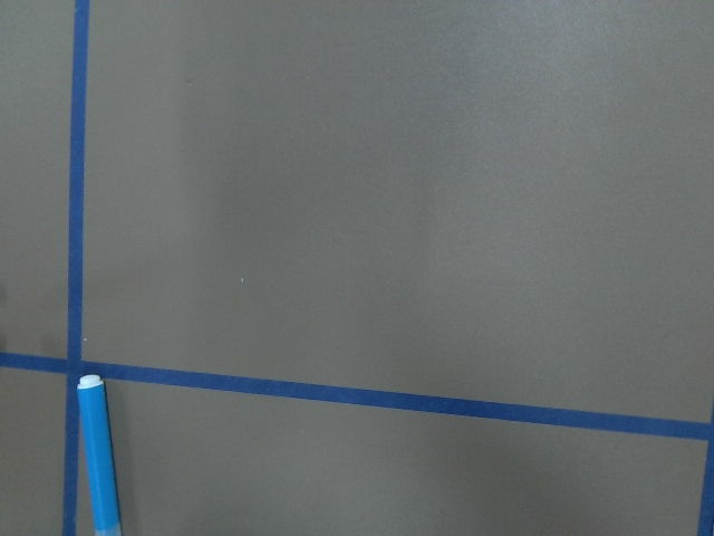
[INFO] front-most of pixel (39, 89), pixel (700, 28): pixel (700, 28)
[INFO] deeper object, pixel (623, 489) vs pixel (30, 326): pixel (30, 326)
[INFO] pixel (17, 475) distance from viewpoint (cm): 34.9
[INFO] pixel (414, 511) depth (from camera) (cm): 31.4
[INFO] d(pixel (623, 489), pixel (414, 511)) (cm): 12.2
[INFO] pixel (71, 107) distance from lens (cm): 33.0
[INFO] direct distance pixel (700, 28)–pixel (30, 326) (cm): 44.3
